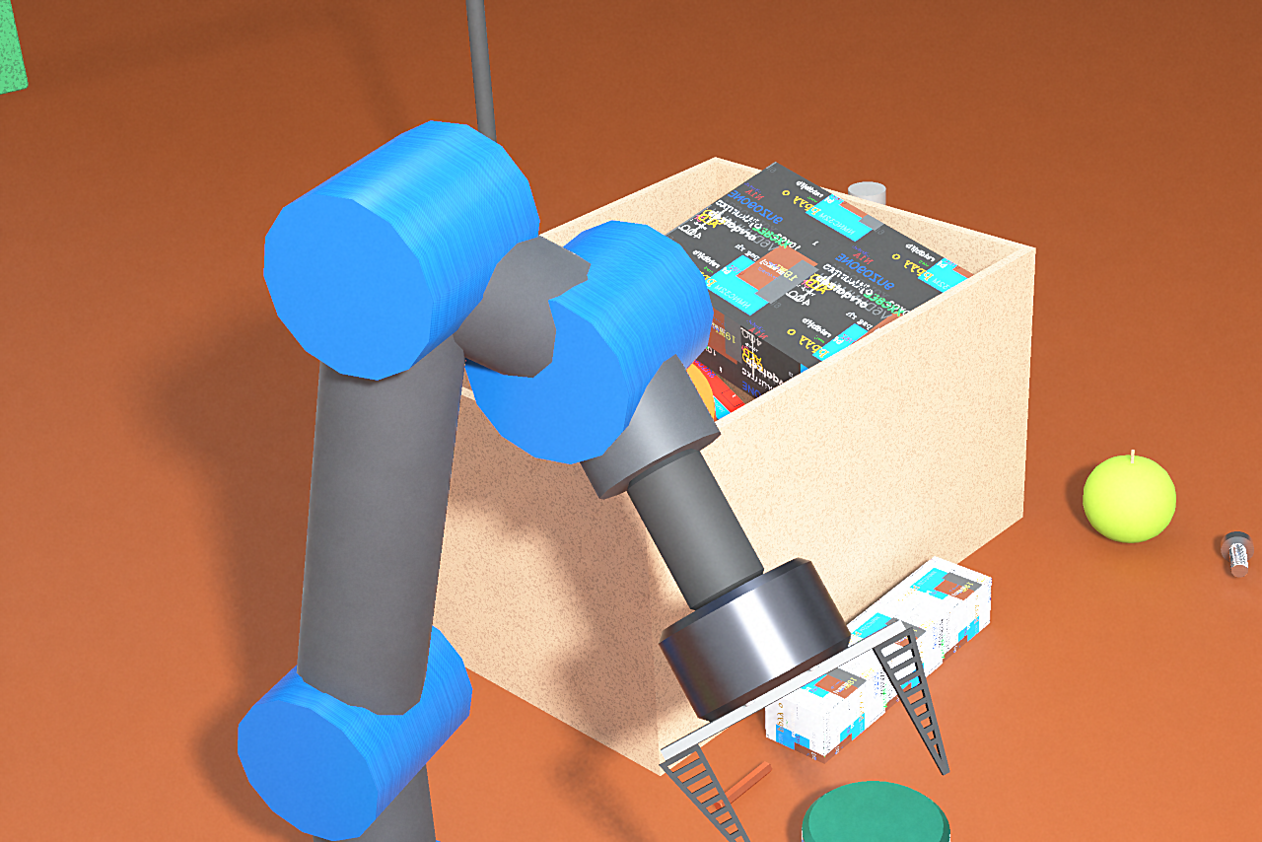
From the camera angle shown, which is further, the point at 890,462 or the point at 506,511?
the point at 890,462

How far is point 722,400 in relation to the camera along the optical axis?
141.0 centimetres

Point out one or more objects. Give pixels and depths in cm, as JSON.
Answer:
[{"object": "bolt", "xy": [1237, 551], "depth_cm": 140.0}, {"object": "box", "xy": [862, 684], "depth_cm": 125.0}]

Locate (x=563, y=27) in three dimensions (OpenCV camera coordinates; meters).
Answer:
(-0.090, -0.524, 2.630)

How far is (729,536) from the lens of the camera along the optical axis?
0.924 m

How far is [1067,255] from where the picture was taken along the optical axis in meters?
1.899

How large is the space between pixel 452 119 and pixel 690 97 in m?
0.285

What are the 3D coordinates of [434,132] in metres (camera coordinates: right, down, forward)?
(-0.089, -0.130, 0.891)

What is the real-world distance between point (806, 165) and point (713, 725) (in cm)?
130.3

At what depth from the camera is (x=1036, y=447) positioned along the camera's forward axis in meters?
1.578

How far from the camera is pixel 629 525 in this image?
3.816 ft

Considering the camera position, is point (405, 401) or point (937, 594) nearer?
point (405, 401)

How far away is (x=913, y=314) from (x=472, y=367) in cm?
45.1

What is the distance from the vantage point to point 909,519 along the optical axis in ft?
4.487

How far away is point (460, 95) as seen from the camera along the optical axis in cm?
240.9

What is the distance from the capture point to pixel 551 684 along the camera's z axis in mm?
1288

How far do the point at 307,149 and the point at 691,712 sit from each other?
1.211 m

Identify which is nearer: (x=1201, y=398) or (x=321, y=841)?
(x=321, y=841)
